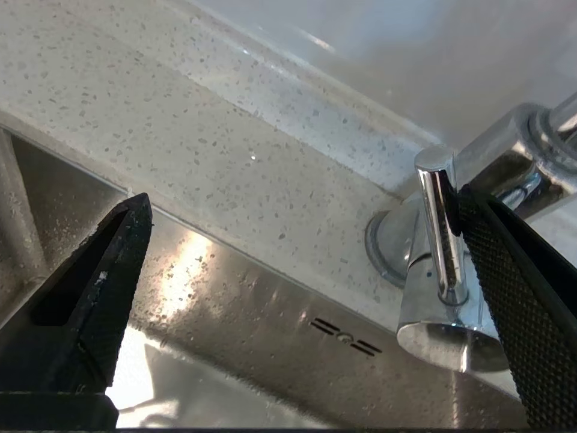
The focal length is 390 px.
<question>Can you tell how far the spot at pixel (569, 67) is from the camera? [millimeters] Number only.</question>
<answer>207</answer>
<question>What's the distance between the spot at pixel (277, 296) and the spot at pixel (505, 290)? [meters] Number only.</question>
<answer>0.162</answer>
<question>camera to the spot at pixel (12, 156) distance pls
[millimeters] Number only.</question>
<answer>221</answer>
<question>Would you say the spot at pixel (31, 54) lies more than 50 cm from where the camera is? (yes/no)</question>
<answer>No.</answer>
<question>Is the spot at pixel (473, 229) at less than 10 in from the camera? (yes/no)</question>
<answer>Yes.</answer>
